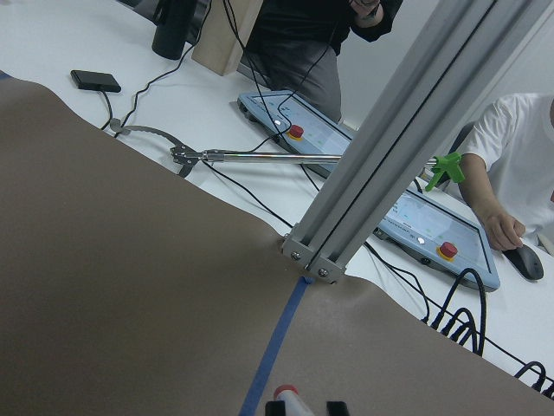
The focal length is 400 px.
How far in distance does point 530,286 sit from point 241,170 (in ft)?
2.236

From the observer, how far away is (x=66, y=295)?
28.6 cm

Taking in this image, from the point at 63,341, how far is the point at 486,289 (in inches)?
28.55

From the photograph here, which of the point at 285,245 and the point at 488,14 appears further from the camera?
the point at 285,245

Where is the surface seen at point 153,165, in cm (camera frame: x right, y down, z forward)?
(-13.6, -4.8, 44.3)

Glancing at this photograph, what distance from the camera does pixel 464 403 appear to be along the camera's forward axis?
14.80 inches

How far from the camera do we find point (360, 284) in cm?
43.4

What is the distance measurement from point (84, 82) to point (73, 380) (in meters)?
0.587

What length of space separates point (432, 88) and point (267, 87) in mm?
881

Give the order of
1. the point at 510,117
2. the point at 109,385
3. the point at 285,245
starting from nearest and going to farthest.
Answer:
the point at 109,385 → the point at 285,245 → the point at 510,117

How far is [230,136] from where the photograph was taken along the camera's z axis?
2.621 feet

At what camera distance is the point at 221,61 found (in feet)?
3.288

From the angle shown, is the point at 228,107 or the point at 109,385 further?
the point at 228,107

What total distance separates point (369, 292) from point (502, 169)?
3.669 ft

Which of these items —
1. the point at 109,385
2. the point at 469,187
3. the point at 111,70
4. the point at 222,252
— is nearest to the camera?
the point at 109,385

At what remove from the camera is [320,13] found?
3.958 feet

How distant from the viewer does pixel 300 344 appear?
0.346 metres

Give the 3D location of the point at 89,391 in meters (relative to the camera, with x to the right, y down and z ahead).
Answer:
(-0.115, 0.112, 0.246)

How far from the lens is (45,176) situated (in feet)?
1.190

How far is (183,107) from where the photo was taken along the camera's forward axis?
80.6 cm

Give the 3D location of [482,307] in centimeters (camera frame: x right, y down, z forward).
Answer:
(22.7, 10.7, 44.2)

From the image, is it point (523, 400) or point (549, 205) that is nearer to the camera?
point (523, 400)

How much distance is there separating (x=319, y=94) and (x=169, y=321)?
0.946 m
